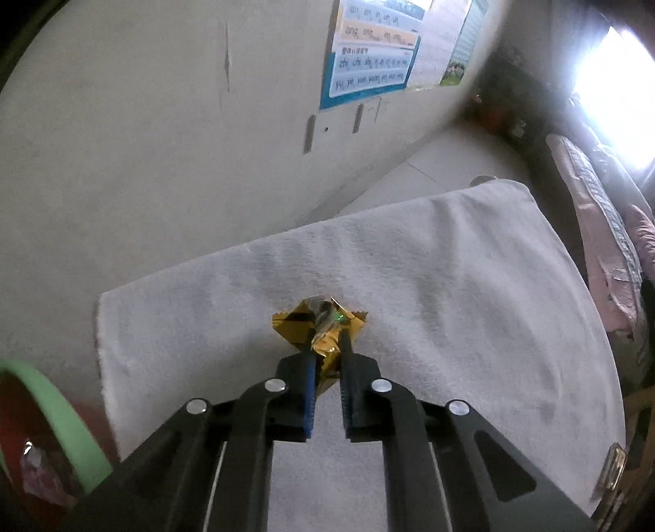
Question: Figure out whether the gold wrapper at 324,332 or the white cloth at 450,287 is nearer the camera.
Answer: gold wrapper

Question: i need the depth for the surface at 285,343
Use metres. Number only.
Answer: 0.14

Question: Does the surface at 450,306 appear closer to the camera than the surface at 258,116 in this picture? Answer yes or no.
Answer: Yes

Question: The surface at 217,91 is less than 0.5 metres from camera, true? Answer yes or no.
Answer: Yes

